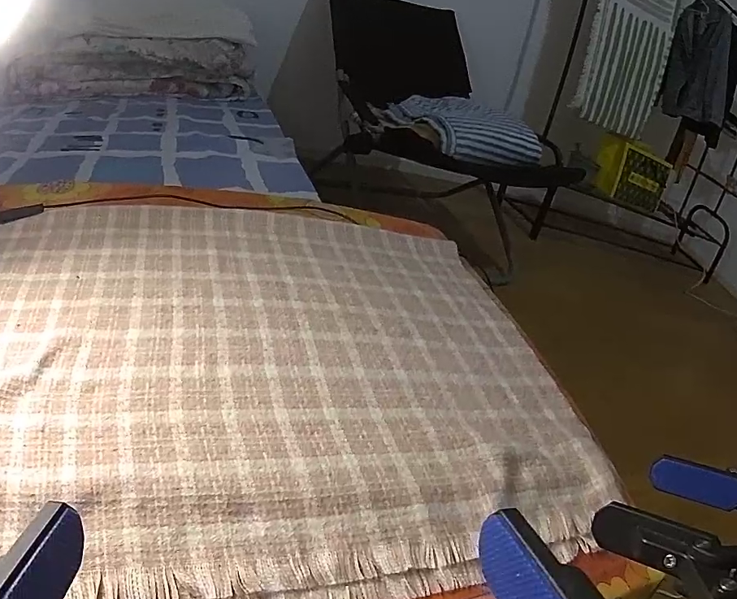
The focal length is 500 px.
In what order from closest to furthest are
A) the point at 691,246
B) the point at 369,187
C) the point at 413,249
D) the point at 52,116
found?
1. the point at 413,249
2. the point at 52,116
3. the point at 369,187
4. the point at 691,246

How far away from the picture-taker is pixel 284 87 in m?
1.792

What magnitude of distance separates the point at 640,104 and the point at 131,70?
193.8 centimetres

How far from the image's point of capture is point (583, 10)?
5.204 ft

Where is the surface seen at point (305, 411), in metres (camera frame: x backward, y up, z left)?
(-0.376, -0.086, 0.047)

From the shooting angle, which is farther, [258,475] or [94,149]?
[94,149]

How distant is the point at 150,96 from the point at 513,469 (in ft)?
4.424

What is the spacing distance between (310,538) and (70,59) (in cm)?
140.5

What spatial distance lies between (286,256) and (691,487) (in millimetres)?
473

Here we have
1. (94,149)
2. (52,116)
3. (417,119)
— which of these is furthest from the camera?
(417,119)

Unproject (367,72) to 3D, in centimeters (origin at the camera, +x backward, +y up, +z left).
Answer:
(-153.4, 74.4, -2.4)

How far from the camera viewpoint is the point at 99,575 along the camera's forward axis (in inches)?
8.63

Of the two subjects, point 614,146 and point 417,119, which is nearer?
point 417,119

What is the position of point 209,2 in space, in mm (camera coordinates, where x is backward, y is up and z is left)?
(-1252, 900, 417)

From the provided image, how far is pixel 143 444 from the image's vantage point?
0.989ft

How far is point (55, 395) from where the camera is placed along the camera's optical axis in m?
0.309

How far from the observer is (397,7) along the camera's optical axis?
1652 millimetres

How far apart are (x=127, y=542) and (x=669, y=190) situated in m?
2.634

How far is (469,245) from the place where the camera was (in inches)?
63.50

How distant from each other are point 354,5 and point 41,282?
1584 millimetres

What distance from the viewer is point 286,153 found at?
0.987 m

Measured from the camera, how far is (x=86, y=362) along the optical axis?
0.347m

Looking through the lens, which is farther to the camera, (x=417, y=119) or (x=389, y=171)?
(x=389, y=171)
